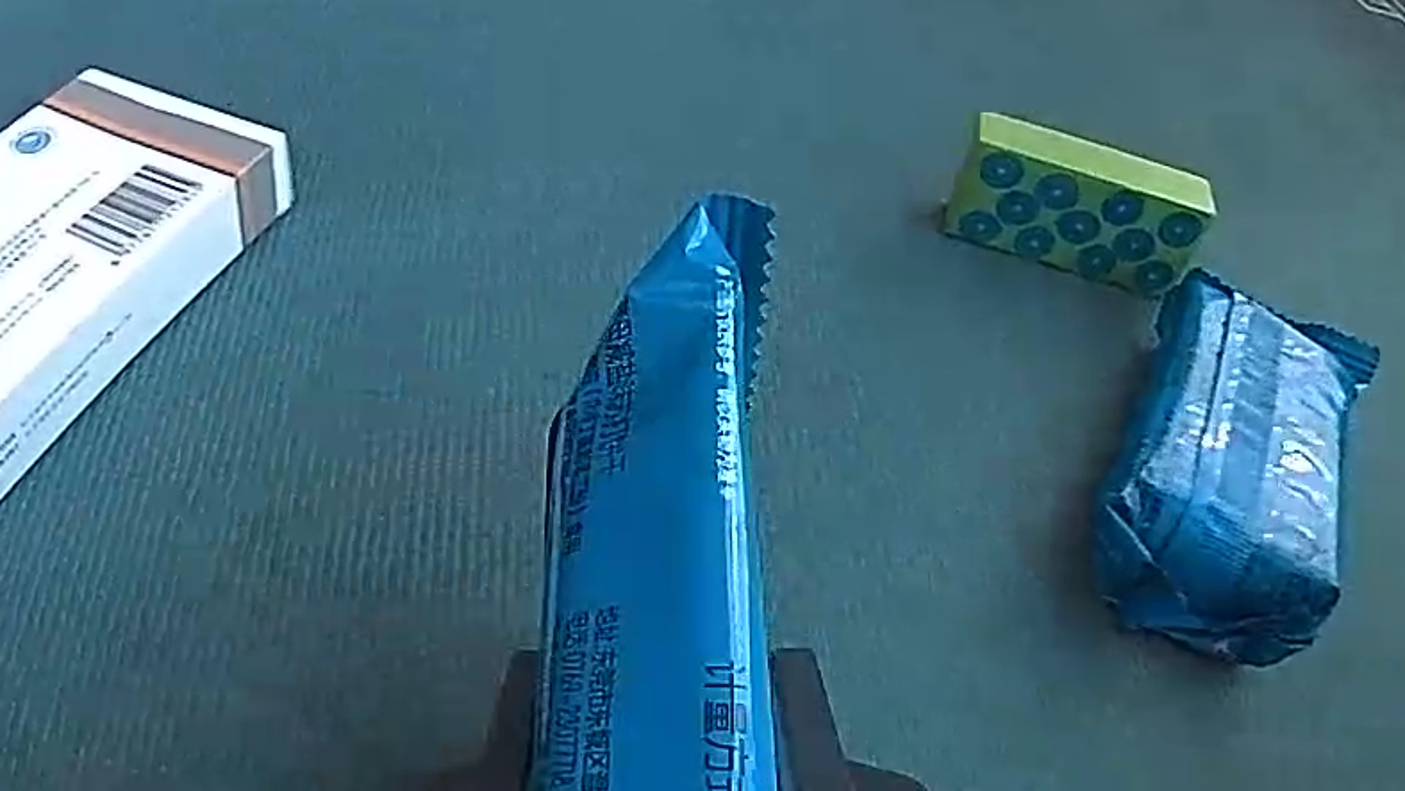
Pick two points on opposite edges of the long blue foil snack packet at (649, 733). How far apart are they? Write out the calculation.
Actual span: about 2.2 cm
Edge pixels: (534, 721), (779, 747)
Span in the image = sqrt((779 - 534)^2 + (747 - 721)^2) = 246 px
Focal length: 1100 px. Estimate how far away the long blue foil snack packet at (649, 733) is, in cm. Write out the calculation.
Depth = focal length * actual span / span in the image = 1100 * 2.2 / 246 = 9.8 cm
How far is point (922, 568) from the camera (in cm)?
19.0
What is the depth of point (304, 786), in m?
0.15
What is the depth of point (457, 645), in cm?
16.8
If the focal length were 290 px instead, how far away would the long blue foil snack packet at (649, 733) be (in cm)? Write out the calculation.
Depth = focal length * actual span / span in the image = 290 * 2.2 / 246 = 2.6 cm
